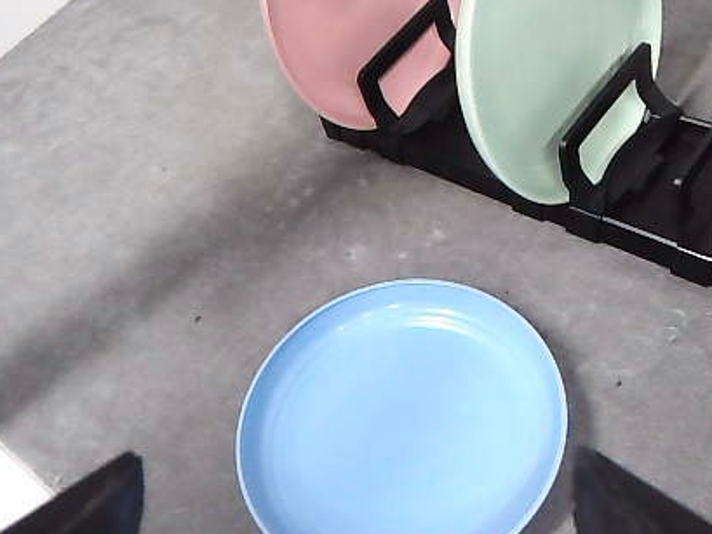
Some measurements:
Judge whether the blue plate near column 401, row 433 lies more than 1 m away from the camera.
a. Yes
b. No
b.
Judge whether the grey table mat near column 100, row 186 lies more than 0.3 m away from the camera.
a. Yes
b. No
a.
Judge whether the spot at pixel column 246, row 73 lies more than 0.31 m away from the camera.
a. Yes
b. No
a.
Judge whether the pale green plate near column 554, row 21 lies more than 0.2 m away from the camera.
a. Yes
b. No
a.
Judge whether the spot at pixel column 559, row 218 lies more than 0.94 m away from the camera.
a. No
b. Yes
a.
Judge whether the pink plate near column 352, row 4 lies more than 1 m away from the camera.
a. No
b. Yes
a.
